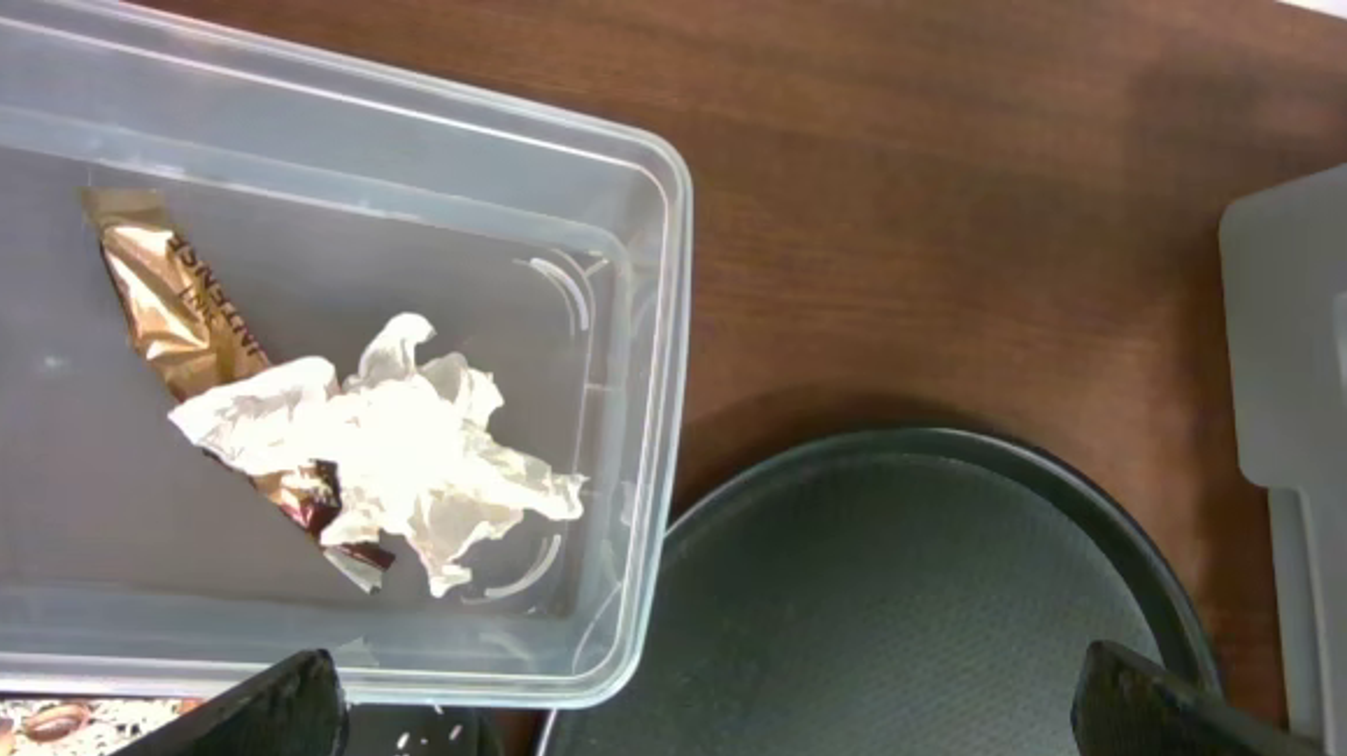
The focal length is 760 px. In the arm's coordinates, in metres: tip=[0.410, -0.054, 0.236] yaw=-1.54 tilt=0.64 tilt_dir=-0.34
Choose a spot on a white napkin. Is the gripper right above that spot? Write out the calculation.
White napkin: at (438, 487)
Going straight down, the gripper lands at: (567, 570)
Error right in the picture: about -0.052 m
Error up in the picture: about 0.033 m
Picture right, in the arm's axes = (cos(yaw), sin(yaw)) = (cos(-1.54), sin(-1.54)) = (0.031, -1.000)
Picture up, in the arm's axes = (-sin(yaw), cos(yaw)) = (1.000, 0.031)
Move = error right * picture right + error up * picture up = -0.052 * (0.031, -1.000) + 0.033 * (1.000, 0.031) = (0.031, 0.053) m
New position = tip + move = (0.410, -0.054) + (0.031, 0.053) = (0.441, -0.001) m
Length of the move = sqrt(0.031^2 + 0.053^2) = 0.061 m
Lined up (within 0.02 m)? 0.061 >= 0.02, so no
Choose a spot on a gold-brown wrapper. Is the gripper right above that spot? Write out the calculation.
Gold-brown wrapper: at (194, 340)
Going straight down, the gripper lands at: (567, 570)
Error right in the picture: about -0.143 m
Error up in the picture: about 0.086 m
Picture right, in the arm's axes = (cos(yaw), sin(yaw)) = (cos(-1.54), sin(-1.54)) = (0.031, -1.000)
Picture up, in the arm's axes = (-sin(yaw), cos(yaw)) = (1.000, 0.031)
Move = error right * picture right + error up * picture up = -0.143 * (0.031, -1.000) + 0.086 * (1.000, 0.031) = (0.082, 0.146) m
New position = tip + move = (0.410, -0.054) + (0.082, 0.146) = (0.492, 0.092) m
Length of the move = sqrt(0.082^2 + 0.146^2) = 0.167 m
Lined up (within 0.02 m)? 0.167 >= 0.02, so no
